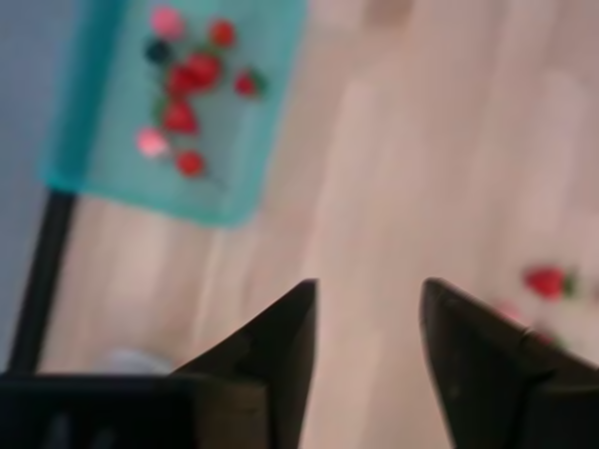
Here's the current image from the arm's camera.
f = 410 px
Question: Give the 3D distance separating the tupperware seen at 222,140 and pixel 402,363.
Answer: Around 28.0cm

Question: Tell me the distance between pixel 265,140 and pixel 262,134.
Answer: Around 0.7cm

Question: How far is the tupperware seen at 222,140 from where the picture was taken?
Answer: Around 41.2cm

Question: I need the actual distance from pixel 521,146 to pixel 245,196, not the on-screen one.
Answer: Around 27.6cm

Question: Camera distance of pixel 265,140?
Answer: Around 40.7cm

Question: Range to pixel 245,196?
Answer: Around 40.5cm

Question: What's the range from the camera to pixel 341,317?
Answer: Around 38.8cm

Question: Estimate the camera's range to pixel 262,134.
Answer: Around 40.8cm

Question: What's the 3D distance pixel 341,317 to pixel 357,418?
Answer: Around 9.7cm

